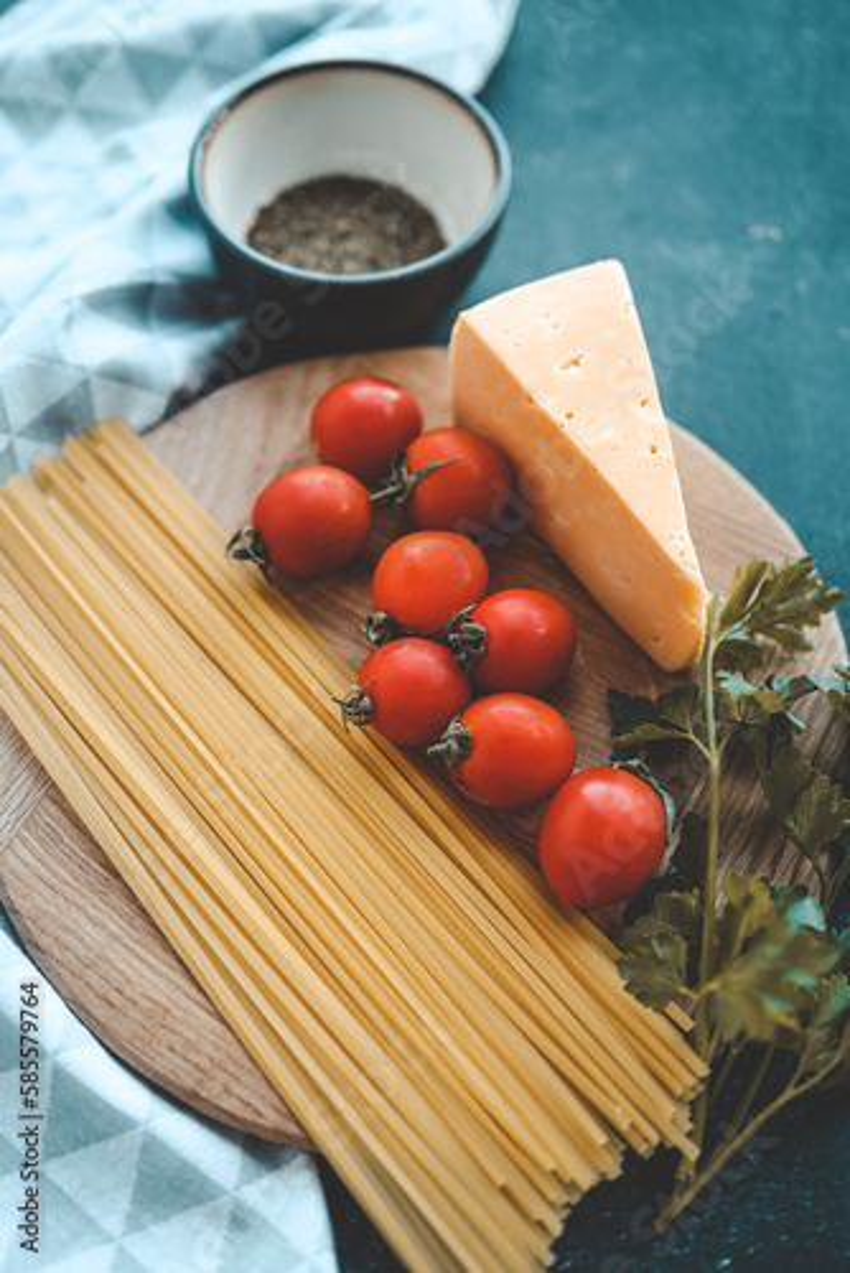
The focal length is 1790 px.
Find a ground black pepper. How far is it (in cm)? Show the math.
Pixel: (344, 227)
Edges: (253, 225), (438, 230)
Size in the image = √((438 − 253)² + (230 − 225)²) = 185 px
True size ≈ 5.6 cm
Distance = focal length × true size / size in the image = 1790 × 5.6 / 185 = 54.2 cm
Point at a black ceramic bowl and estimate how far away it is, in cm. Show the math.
Pixel: (365, 148)
Edges: (194, 202), (507, 189)
Size in the image = √((507 − 194)² + (202 − 189)²) = 313 px
True size ≈ 9.3 cm
Distance = focal length × true size / size in the image = 1790 × 9.3 / 313 = 53.2 cm
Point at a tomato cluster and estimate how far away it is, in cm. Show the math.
Pixel: (454, 632)
Edges: (316, 403), (622, 897)
Size in the image = √((622 − 316)² + (897 − 403)²) = 581 px
True size ≈ 15.1 cm
Distance = focal length × true size / size in the image = 1790 × 15.1 / 581 = 46.5 cm
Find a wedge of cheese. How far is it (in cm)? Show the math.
Pixel: (589, 444)
Edges: (522, 291), (680, 668)
Size in the image = √((680 − 522)² + (668 − 291)²) = 409 px
True size ≈ 11.0 cm
Distance = focal length × true size / size in the image = 1790 × 11.0 / 409 = 48.1 cm
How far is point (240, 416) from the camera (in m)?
0.520
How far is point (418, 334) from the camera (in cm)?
54.6
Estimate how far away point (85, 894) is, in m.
0.452
